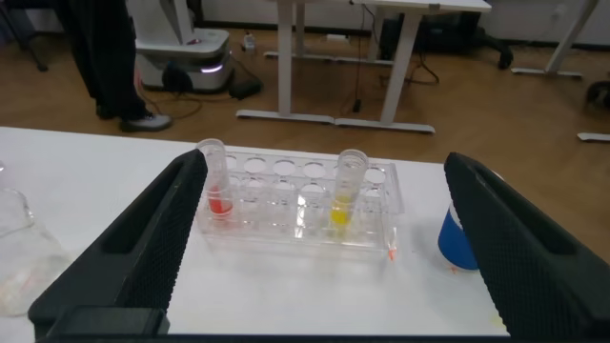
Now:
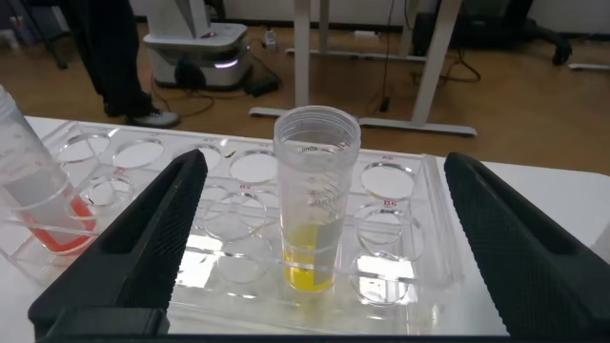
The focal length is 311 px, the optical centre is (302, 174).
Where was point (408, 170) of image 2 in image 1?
[382, 170]
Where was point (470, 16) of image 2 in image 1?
[429, 24]
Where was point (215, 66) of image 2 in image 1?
[202, 71]
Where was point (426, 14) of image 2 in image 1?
[391, 22]
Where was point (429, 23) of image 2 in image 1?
[394, 30]
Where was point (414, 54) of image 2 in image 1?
[381, 58]
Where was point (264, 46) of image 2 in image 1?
[243, 49]
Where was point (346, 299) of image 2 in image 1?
[355, 232]
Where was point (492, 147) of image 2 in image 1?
[448, 143]
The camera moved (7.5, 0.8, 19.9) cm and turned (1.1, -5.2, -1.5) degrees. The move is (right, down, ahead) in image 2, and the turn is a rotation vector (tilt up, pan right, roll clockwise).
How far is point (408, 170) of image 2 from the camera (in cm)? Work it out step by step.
Same point in image 1: (382, 170)
Lens distortion: small
Corrected for the turn = (382, 170) rotated by (-1.1, 5.2, 1.5) degrees = (413, 178)
Disparity in y = 178 - 170 = 8 px, too small to triangulate
Depth by eye ≈ 17.8 cm
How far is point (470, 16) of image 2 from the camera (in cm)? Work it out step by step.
Same point in image 1: (429, 24)
Lens distortion: small
Corrected for the turn = (429, 24) rotated by (-1.1, 5.2, 1.5) degrees = (466, 29)
Disparity in y = 29 - 16 = 13 px
Pixels from centre = 29 - 174 = -145 px
Depth = (focal length × move down - pixels from centre × move ahead) / disparity = (311 × 0.8 - (-145) × 19.9) / 13 = (248.8 - (-2885.5)) / 13 = 3134.3 / 13 = 241.1 cm
